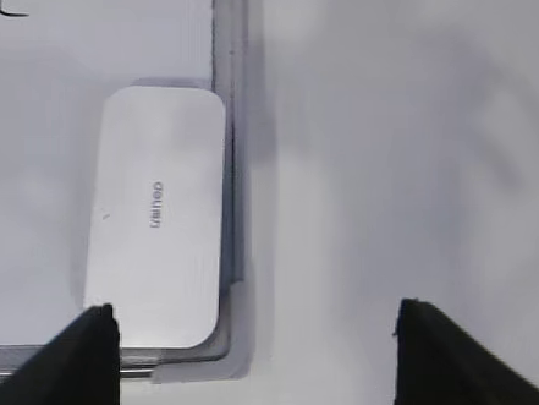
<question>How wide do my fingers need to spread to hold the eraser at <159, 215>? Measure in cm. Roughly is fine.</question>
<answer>6 cm</answer>
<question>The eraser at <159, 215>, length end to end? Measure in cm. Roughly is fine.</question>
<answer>14 cm</answer>
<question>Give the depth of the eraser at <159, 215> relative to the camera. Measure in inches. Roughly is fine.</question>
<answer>12 in</answer>
